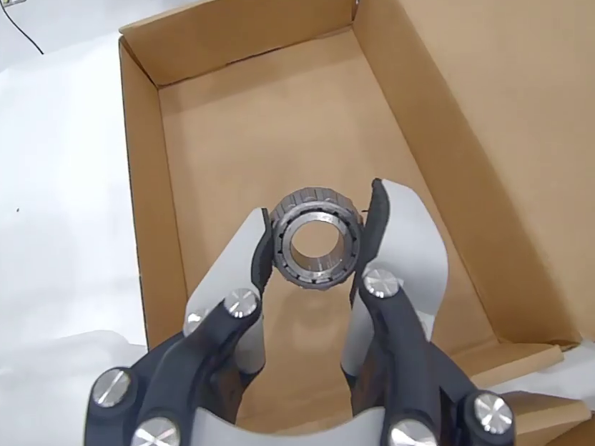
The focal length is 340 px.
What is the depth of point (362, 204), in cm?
25.9
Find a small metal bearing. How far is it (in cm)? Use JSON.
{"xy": [309, 204], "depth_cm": 12.7}
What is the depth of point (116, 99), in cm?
33.9
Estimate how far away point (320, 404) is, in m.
0.209
